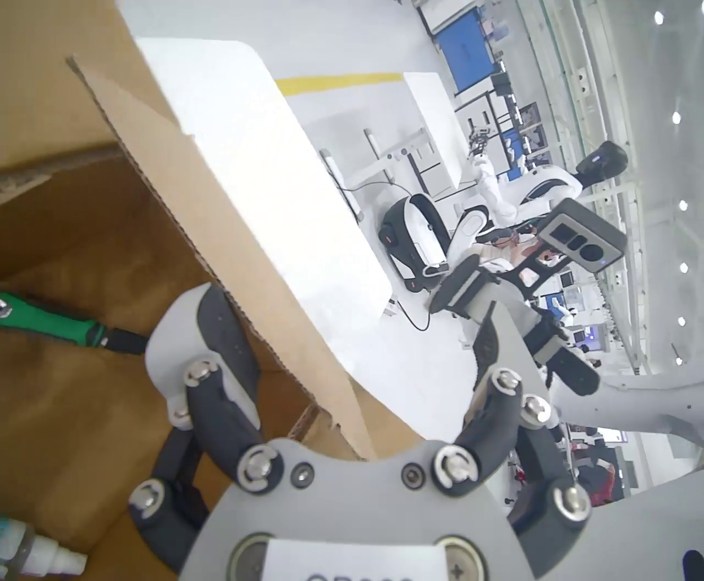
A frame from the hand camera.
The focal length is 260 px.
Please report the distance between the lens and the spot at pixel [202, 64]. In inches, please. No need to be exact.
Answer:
Somewhere near 15 in.
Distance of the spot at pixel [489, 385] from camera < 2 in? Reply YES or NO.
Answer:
NO
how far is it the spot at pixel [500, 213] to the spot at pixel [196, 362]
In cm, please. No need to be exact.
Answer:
Estimated: 174 cm.
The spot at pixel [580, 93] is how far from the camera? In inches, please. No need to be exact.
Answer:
I'd estimate 182 in.
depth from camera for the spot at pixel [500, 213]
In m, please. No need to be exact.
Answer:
Maybe 1.51 m.
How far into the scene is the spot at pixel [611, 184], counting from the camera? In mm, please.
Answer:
About 5060 mm.
